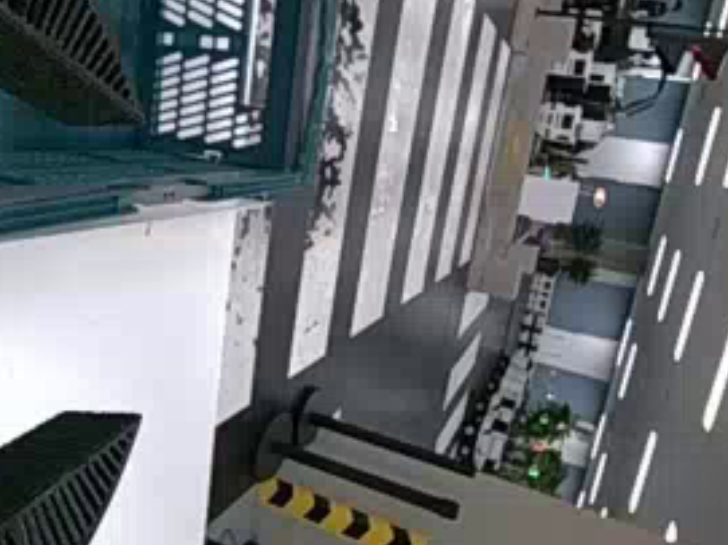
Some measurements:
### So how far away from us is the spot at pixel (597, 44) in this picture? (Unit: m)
About 8.713m from the camera.

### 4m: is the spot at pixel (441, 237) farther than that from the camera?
yep

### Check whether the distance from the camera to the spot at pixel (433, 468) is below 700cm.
yep

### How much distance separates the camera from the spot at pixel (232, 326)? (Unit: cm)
I'd say 214.9cm.

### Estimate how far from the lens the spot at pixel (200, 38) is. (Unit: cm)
Roughly 44.9cm.

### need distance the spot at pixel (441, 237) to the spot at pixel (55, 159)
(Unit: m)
Estimated: 4.645m.

